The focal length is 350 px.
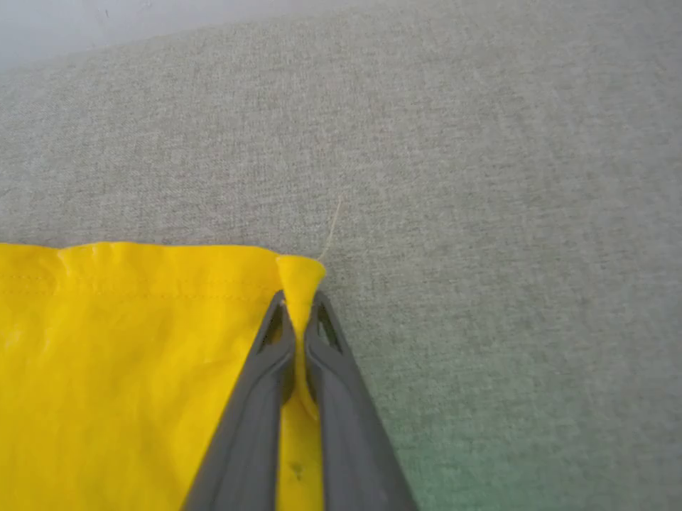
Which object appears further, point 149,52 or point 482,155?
point 149,52

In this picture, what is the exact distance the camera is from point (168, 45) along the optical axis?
16.6 cm

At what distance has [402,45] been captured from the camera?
163 millimetres

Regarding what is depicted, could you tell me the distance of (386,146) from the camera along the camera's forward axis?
14.2cm

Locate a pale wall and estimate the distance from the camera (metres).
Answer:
(62, 28), 0.240 metres

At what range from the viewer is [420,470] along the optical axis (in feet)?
0.335

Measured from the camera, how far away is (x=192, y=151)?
0.460 feet

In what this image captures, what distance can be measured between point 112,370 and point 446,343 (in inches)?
4.26

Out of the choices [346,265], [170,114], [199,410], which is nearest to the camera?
[199,410]

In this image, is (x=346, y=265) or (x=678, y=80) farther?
(x=678, y=80)

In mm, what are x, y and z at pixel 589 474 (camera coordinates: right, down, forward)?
(70, 62, 104)

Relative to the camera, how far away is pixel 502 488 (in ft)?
0.333

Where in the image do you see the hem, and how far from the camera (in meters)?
[170, 269], 0.119 meters

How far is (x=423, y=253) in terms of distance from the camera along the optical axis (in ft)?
0.412

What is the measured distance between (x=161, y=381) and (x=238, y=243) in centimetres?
5.3

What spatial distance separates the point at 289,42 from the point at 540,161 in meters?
0.123

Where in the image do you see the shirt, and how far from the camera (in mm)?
(62, 355), 107 mm

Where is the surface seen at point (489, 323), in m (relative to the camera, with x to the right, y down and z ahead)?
(0.047, 0.022, 0.117)

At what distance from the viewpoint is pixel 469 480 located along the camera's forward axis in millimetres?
102

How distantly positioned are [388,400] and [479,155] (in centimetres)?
9.7
